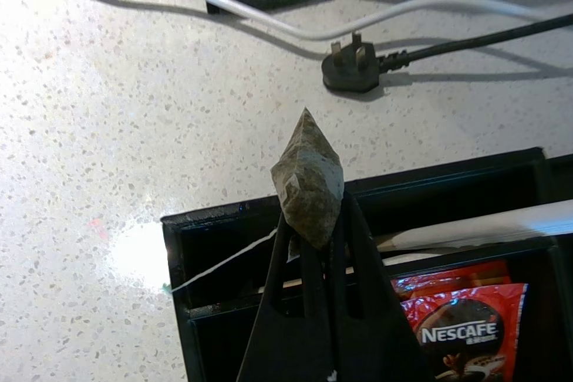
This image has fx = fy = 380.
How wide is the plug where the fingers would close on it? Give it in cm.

3.8 cm

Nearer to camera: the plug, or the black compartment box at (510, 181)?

The black compartment box

